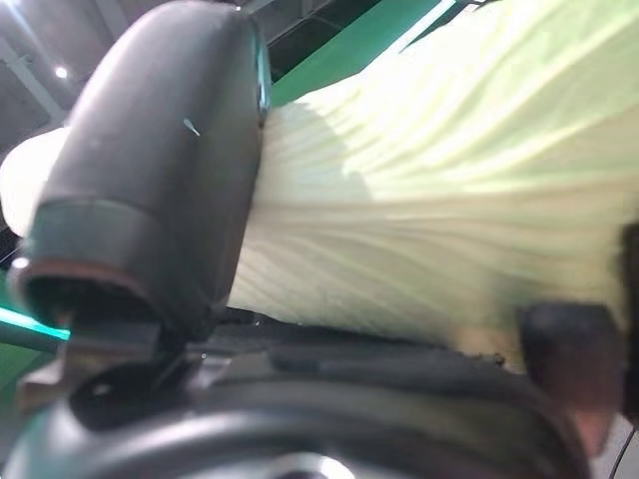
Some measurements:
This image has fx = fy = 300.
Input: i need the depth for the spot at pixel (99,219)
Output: The depth is 1.8 in.
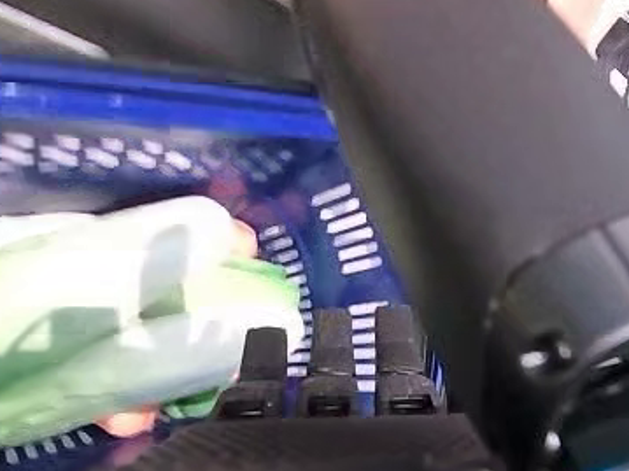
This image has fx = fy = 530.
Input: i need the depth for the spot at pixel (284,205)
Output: The depth is 20.9 in.
